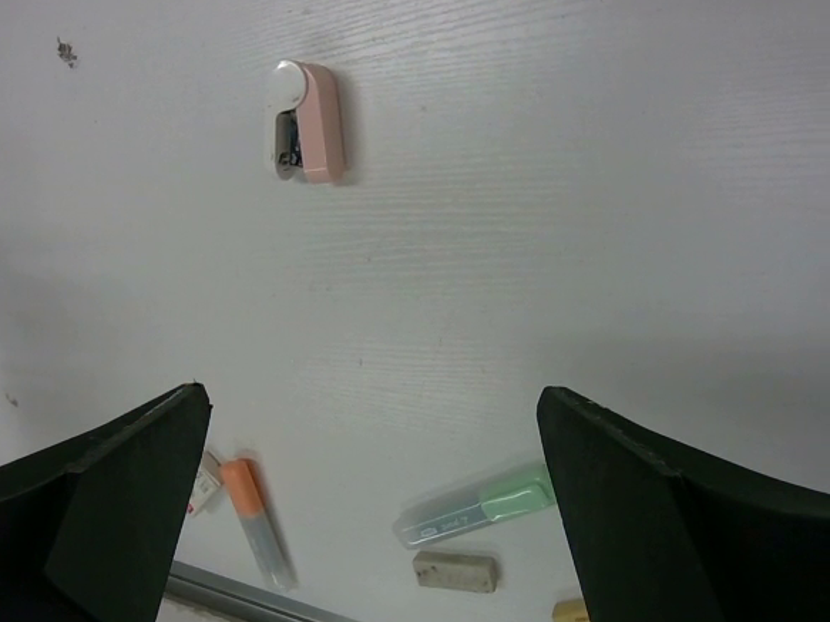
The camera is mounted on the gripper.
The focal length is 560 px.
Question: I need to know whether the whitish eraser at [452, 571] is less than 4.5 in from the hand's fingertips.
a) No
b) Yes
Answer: a) No

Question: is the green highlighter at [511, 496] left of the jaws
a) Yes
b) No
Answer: b) No

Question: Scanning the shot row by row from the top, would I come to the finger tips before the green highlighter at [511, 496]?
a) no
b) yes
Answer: b) yes

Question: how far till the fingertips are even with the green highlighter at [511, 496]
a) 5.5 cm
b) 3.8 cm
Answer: a) 5.5 cm

